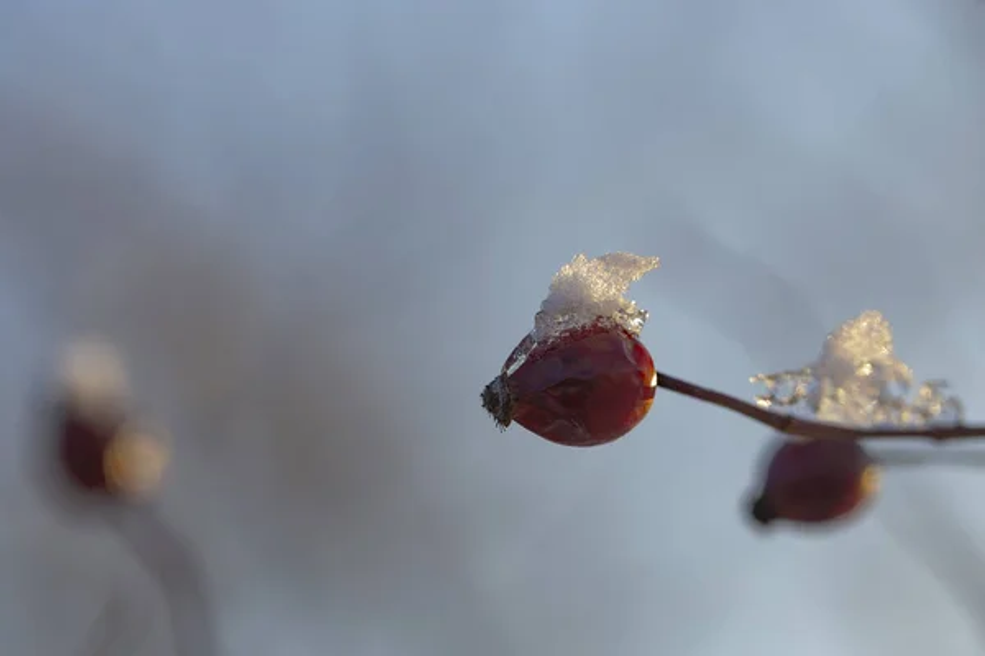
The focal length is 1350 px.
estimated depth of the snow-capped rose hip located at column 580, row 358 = 5.4 in
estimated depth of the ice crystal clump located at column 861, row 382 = 5.1 in
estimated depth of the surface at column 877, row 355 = 5.2 in
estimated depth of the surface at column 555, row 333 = 5.5 in
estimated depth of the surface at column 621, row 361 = 5.4 in
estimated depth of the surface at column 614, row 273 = 5.7 in
